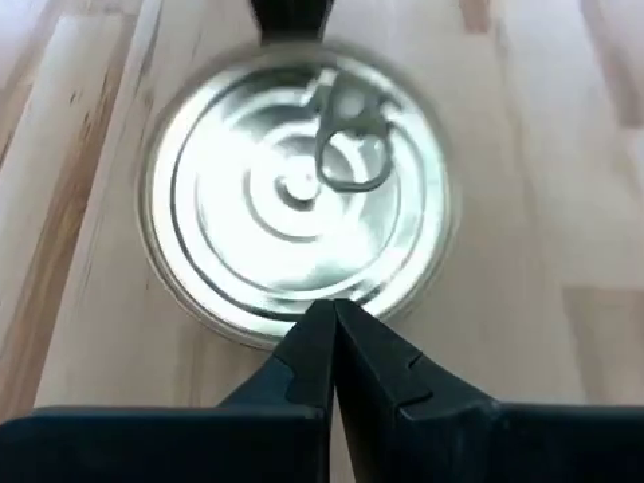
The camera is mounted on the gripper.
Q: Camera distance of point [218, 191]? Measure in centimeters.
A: ~11.6 centimeters
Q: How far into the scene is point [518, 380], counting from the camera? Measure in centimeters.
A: ~14.5 centimeters
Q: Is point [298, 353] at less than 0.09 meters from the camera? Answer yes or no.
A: Yes
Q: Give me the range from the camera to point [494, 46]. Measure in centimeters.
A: ~20.7 centimeters
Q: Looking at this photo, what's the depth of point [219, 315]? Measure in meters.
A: ~0.112 meters
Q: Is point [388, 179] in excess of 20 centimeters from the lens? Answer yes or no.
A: No
